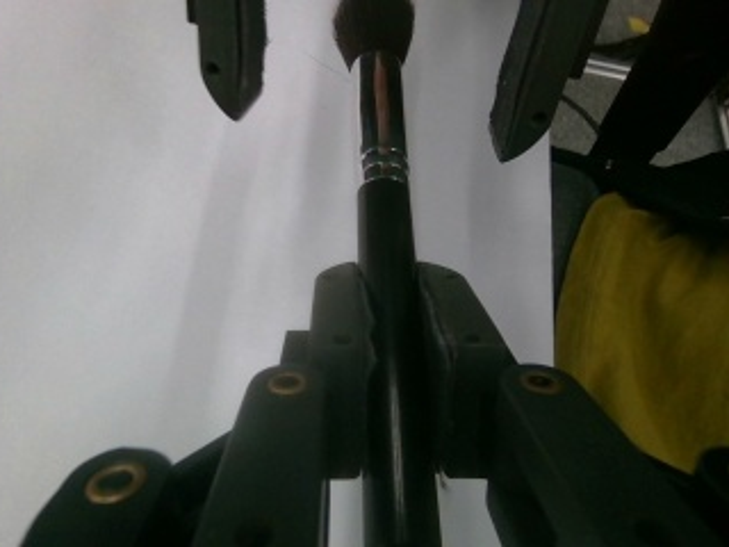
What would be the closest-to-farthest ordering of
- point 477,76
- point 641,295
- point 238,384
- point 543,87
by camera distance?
point 543,87
point 238,384
point 477,76
point 641,295

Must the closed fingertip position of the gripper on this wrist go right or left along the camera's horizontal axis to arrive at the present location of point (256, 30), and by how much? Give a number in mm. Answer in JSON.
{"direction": "left", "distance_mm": 30}

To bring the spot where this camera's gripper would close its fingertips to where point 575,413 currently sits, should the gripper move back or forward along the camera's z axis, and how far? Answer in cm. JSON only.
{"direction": "back", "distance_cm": 5.1}

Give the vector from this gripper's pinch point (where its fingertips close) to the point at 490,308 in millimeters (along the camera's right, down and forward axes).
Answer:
(44, 6, 76)

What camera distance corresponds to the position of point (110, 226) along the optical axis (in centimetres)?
17.6

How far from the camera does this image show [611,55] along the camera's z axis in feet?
3.632

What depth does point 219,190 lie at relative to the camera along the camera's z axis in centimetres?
19.0

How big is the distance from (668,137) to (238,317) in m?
0.406

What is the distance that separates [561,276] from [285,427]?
0.255 meters

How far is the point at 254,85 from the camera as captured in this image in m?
0.125

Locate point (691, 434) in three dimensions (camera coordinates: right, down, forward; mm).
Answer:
(149, 74, 232)

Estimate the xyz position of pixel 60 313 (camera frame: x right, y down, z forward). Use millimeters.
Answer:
(-103, 14, 161)

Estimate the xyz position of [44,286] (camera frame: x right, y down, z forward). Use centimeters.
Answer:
(-11.0, 0.4, 16.4)

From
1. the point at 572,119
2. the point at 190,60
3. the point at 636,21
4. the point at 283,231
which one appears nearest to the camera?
the point at 283,231

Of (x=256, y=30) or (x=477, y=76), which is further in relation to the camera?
(x=477, y=76)

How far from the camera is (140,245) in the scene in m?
0.176

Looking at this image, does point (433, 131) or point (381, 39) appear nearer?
point (381, 39)

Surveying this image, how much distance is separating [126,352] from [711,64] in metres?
0.421

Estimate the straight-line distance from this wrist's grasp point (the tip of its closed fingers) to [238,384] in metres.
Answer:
0.074

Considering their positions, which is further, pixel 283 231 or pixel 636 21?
pixel 636 21

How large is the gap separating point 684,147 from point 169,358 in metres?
1.124

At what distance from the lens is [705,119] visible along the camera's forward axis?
100.9 centimetres

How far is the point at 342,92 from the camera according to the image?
21.9cm

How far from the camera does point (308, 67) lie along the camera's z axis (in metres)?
0.221

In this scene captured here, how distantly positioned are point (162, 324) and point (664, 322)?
24.1cm

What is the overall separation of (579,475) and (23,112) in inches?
8.82

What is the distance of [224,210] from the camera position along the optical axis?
0.614 ft
